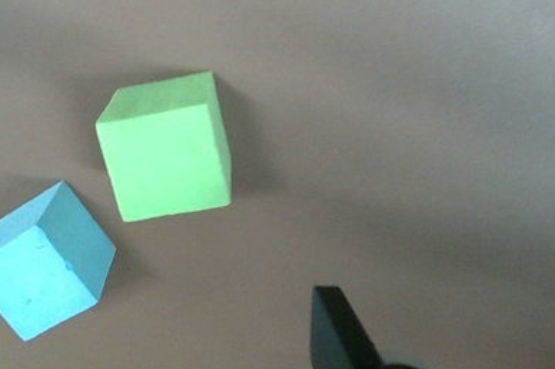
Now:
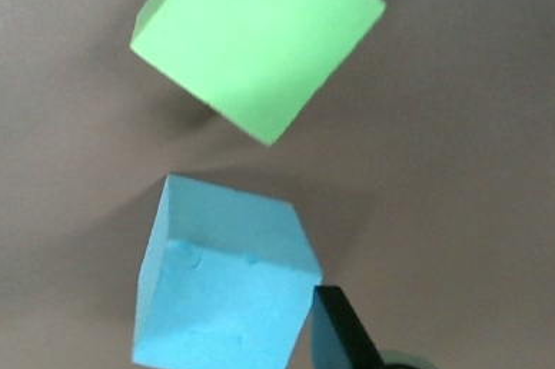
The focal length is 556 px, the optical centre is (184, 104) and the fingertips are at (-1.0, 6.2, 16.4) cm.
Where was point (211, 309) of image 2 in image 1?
[27, 275]
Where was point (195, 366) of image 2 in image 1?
out of view
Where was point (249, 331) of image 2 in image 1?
[38, 300]
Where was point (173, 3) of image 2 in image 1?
[131, 124]
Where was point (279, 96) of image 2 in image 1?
[147, 205]
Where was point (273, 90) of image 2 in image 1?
[146, 201]
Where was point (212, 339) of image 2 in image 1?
[15, 291]
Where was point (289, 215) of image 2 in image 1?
[111, 253]
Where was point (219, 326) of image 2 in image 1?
[24, 287]
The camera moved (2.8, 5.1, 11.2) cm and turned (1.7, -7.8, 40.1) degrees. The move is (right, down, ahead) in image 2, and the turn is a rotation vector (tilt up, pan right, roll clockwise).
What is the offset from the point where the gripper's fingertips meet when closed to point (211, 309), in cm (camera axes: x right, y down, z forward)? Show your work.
Same point in image 1: (27, 275)
Lens distortion: small
Corrected for the turn = (27, 275) rotated by (-1.7, 7.8, -40.1) degrees = (250, 325)
Shift in x = 250 - 211 = 39 px
Pixels from centre = 250 - 184 = 66 px
Depth = (focal length * move right - pixels from centre * move ahead) / shift = (556 * 2.8 - 66 * 11.2) / 39 = (1556.8 - 739.2) / 39 = 817.6 / 39 = 21.0 cm
Right of the camera = (x - centre x) * depth / focal length = (211 - 184) * 21.0 / 556 = 1.0 cm
Down from the camera = (y - centre y) * depth / focal length = (309 - 104) * 21.0 / 556 = 7.7 cm
Offset = (right, down, depth) - fingertips = (1.0, 7.7, 21.0) - (-1.0, 6.2, 16.4) = (2.0, 1.5, 4.6) cm
Between the fingers? no
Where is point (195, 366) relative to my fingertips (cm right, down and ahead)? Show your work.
Same point in image 1: out of view, so can't triangulate
Depth ~ 22.0 cm
Right of the camera = (x - centre x) * depth / focal length = (195 - 184) * 22.0 / 556 = 0.4 cm
Down from the camera = (y - centre y) * depth / focal length = (366 - 104) * 22.0 / 556 = 10.4 cm
Offset = (right, down, depth) - fingertips = (0.4, 10.4, 22.0) - (-1.0, 6.2, 16.4) = (1.4, 4.2, 5.6) cm
Between the fingers? no
